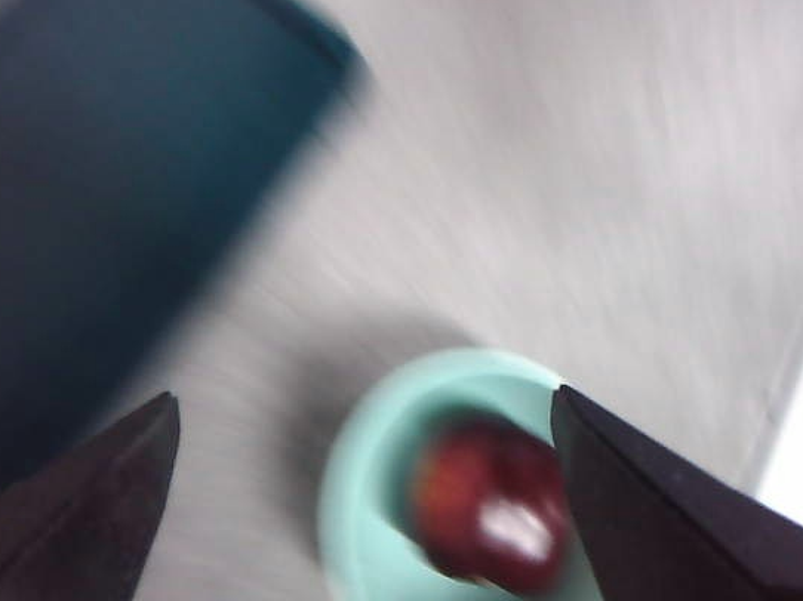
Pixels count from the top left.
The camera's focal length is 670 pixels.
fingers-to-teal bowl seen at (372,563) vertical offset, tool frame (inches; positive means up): -6
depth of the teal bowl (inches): 11
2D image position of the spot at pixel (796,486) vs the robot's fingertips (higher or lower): lower
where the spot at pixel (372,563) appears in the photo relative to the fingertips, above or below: below
